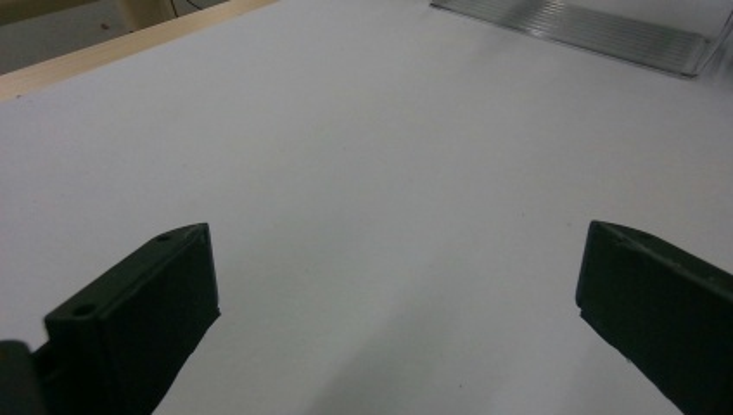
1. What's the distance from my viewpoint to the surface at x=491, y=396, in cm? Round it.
14 cm
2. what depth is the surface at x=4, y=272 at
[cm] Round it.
17 cm
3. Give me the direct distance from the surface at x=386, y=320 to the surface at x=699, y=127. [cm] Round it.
27 cm
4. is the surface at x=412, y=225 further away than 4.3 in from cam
Yep
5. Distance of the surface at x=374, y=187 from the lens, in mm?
220 mm
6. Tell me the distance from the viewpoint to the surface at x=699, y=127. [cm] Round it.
27 cm
